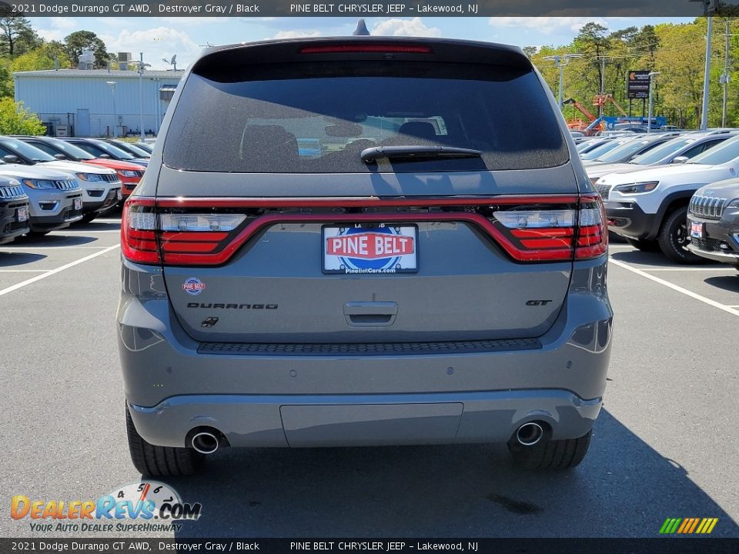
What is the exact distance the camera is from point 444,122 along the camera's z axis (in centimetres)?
325

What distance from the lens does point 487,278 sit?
309 centimetres

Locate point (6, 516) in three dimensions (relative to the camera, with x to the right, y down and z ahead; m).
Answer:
(-1.47, 0.97, 3.49)

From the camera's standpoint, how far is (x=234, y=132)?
3.18 meters

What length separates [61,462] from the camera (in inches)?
161

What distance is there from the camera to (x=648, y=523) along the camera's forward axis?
3436mm

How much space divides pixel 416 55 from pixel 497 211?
2.49ft

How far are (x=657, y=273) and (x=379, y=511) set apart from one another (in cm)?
803

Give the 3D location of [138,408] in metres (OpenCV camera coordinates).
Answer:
(-0.86, 0.49, 3.21)

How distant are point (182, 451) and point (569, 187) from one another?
1.97 metres

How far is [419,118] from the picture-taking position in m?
3.28

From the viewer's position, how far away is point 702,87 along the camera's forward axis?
76062 mm

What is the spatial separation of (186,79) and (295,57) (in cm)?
45

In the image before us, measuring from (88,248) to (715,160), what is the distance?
9.43 m

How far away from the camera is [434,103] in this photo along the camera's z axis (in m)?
3.34

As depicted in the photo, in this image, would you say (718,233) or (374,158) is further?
(718,233)

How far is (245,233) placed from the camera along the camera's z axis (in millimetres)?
3035

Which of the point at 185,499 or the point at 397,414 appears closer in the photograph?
the point at 397,414

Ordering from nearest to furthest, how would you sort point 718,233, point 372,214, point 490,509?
point 372,214, point 490,509, point 718,233

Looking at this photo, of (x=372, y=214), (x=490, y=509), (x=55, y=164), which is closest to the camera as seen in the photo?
(x=372, y=214)

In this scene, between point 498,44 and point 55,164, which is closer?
point 498,44

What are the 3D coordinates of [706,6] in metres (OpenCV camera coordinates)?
(12.62, -10.14, 32.25)

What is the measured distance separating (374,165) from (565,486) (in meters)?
1.74
